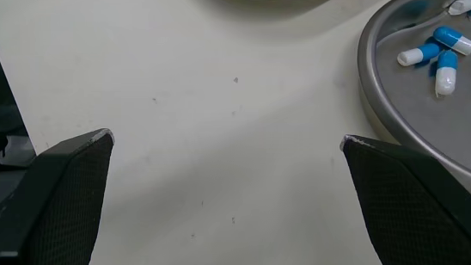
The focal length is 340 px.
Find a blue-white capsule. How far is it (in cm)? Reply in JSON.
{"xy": [445, 83], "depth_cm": 15.2}
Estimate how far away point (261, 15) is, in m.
0.181
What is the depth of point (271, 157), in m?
0.148
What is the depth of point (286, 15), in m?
0.180
